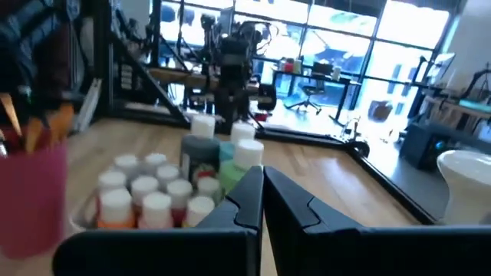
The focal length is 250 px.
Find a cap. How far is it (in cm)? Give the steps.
Location: (248, 156)
Endpoints: (235, 152), (261, 157)
Span in pixels = √((261 - 235)² + (157 - 152)²) = 26 px
Actual span ≈ 2.6 cm
Depth = focal length × actual span / span in pixels = 250 × 2.6 / 26 = 25.0 cm
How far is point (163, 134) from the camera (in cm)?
66.3
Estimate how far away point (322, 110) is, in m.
4.691
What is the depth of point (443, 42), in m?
3.680
